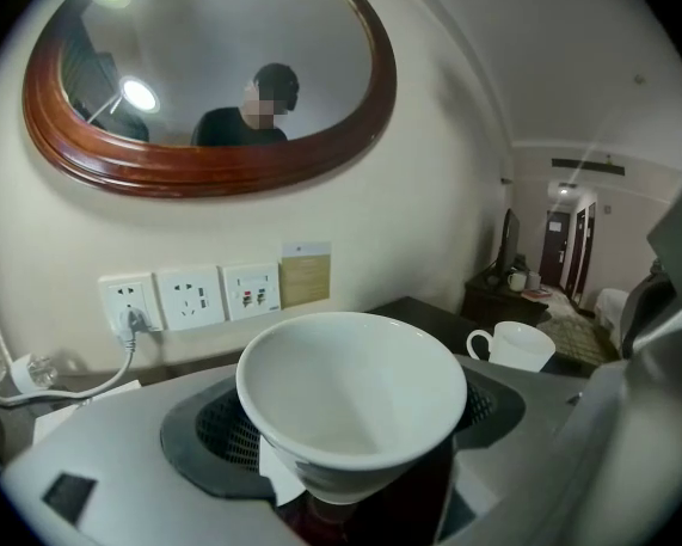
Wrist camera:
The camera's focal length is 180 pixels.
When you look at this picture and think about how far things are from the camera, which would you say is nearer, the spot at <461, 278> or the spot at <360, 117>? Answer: The spot at <360, 117>
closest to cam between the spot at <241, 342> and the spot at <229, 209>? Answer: The spot at <229, 209>
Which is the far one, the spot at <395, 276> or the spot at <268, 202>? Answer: The spot at <395, 276>
